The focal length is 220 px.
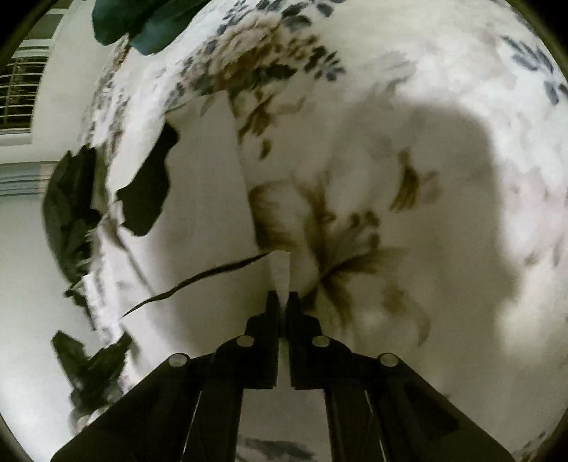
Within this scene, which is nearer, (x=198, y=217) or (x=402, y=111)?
(x=402, y=111)

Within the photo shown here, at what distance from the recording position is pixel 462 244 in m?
0.082

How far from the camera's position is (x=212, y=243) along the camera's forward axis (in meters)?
0.157

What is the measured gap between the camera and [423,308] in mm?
93

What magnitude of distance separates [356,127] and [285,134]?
4.6cm

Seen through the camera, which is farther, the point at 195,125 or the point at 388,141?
the point at 195,125

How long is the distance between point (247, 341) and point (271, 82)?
0.536 ft

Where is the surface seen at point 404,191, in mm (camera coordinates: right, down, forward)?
(64, -25, 96)

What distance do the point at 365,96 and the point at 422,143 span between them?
1.69 inches

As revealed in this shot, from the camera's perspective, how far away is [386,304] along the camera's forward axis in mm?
104

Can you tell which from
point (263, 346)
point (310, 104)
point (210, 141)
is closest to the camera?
point (263, 346)

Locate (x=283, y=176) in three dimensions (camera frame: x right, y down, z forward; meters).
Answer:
(0.003, -0.039, 0.132)

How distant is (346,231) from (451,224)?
0.059 m

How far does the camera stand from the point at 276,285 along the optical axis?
0.413ft

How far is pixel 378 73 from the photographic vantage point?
9.2 cm

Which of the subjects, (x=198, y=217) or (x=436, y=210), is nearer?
(x=436, y=210)

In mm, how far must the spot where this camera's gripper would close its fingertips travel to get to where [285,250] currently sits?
31

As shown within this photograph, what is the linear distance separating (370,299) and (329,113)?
0.109 m

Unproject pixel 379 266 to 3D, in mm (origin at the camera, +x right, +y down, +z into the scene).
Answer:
(53, 14, 106)

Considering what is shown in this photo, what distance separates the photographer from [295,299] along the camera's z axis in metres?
0.114

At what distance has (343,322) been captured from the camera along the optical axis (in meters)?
0.116

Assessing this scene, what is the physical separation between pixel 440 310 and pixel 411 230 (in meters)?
0.047

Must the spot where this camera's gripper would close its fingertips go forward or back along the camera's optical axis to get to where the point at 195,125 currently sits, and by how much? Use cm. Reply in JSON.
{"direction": "forward", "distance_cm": 3.9}

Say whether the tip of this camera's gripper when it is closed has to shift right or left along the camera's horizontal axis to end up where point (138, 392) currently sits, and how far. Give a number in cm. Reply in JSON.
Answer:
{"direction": "left", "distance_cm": 4.6}

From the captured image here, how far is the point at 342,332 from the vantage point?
11.6 centimetres

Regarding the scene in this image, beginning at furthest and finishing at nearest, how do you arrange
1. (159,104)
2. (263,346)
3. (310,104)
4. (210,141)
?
(159,104) > (210,141) > (310,104) > (263,346)

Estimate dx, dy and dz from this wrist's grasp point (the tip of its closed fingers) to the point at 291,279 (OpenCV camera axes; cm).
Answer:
(0.7, -1.3, 0.1)
